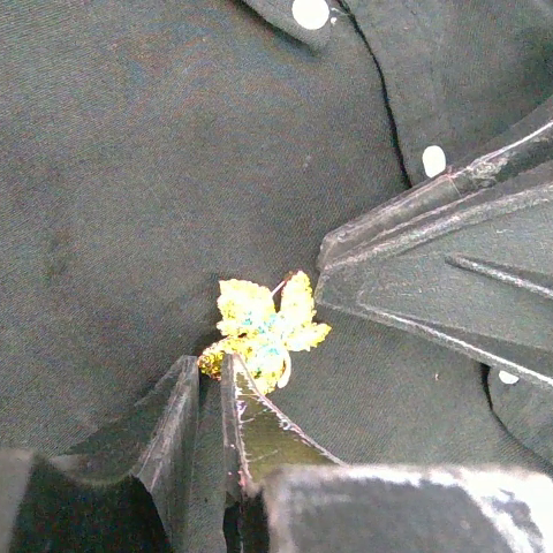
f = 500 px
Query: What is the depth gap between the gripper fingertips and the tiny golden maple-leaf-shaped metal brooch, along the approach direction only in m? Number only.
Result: 0.008
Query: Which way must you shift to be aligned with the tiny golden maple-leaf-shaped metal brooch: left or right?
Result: right
